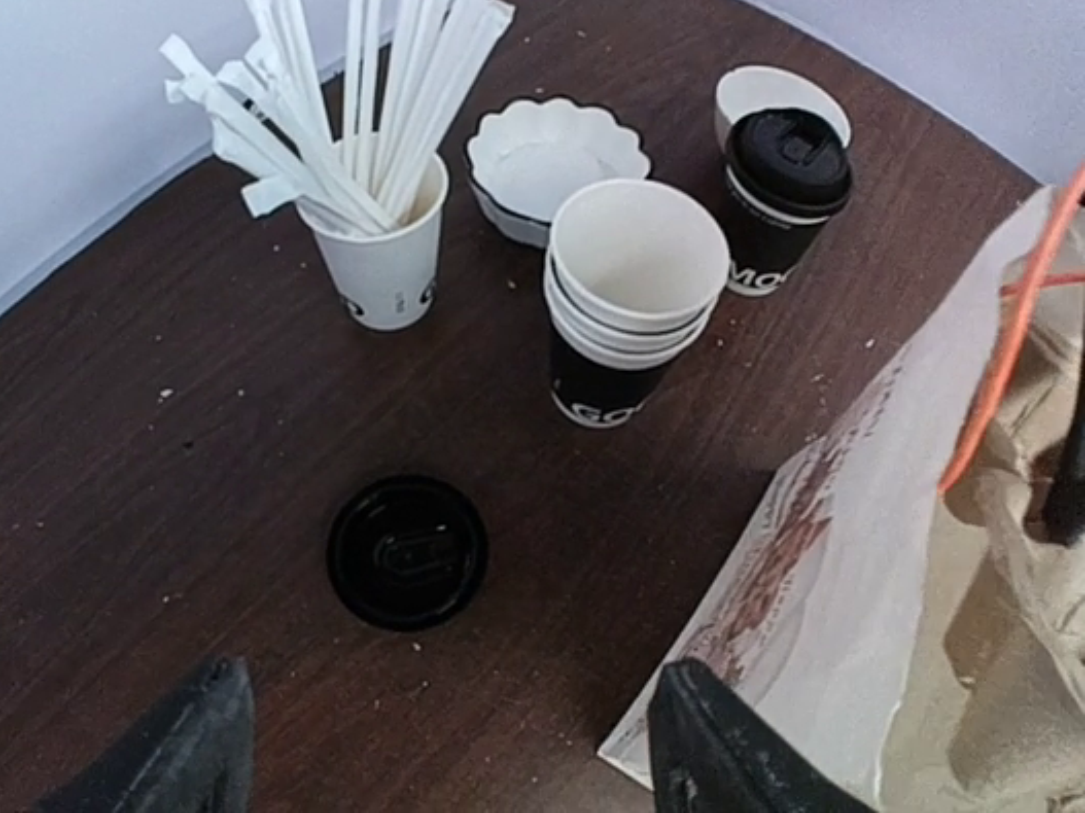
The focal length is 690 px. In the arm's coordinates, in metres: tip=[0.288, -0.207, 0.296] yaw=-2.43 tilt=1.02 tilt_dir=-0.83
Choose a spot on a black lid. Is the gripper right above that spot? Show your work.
Black lid: at (406, 554)
Spot straight below the gripper: (478, 738)
Offset right in the picture: about -0.040 m
Offset up in the picture: about 0.103 m
Picture right, in the arm's axes = (cos(yaw), sin(yaw)) = (cos(-2.43), sin(-2.43)) = (-0.757, -0.653)
Picture up, in the arm's axes = (-sin(yaw), cos(yaw)) = (0.653, -0.757)
Move = offset right * picture right + offset up * picture up = -0.040 * (-0.757, -0.653) + 0.103 * (0.653, -0.757) = (0.098, -0.052) m
Target = tip + move = (0.288, -0.207) + (0.098, -0.052) = (0.386, -0.259) m
Distance to move = sqrt(0.098^2 + (-0.052)^2) = 0.111 m
Lined up (within 0.02 m)? 0.111 >= 0.02, so no
